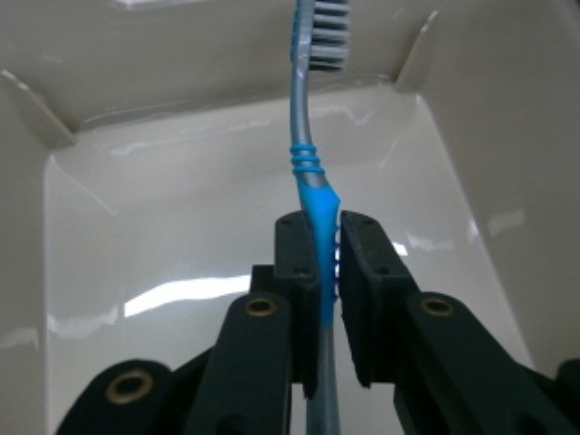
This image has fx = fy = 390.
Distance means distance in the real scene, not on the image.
* **Euclidean pixel (289, 245)–pixel (468, 31):** 11.6 centimeters
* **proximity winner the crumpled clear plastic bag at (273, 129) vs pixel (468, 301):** no crumpled clear plastic bag in view
* **pixel (183, 252) depth value:** 15.5 centimeters
